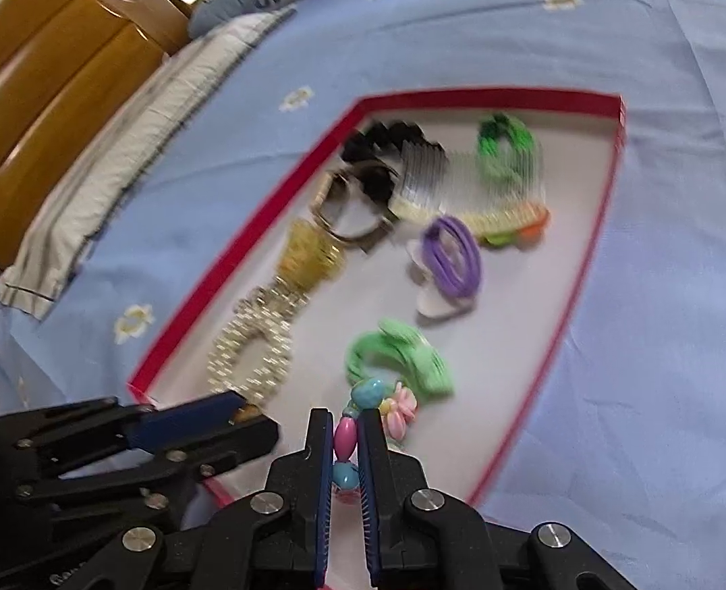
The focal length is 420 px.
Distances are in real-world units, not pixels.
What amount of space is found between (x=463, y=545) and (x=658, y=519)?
103mm

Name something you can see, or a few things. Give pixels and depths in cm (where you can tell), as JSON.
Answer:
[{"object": "wooden headboard", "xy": [28, 73], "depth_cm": 65.0}, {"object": "red-rimmed shallow box", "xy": [523, 300], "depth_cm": 18.1}, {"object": "colourful bead bracelet", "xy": [343, 440]}]

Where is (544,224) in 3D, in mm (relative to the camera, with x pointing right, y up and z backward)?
(88, 35, -186)

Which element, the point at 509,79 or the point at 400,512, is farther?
the point at 509,79

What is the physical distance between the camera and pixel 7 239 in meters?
0.690

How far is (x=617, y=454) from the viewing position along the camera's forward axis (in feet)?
0.412

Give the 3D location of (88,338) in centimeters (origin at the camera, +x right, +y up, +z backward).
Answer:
(-27.6, -4.1, -35.1)

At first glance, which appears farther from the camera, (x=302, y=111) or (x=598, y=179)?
(x=302, y=111)

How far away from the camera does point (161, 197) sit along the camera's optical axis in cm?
47.6

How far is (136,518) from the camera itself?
9.9cm

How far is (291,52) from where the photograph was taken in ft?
1.846

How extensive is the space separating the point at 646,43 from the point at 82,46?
45.16 inches

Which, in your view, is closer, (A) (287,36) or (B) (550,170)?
(B) (550,170)

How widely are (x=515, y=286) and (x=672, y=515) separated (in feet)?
0.407

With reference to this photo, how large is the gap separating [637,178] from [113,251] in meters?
0.542

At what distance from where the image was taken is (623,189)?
0.188 metres

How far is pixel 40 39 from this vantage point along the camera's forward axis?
0.645 metres

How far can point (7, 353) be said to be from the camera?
48.4 centimetres
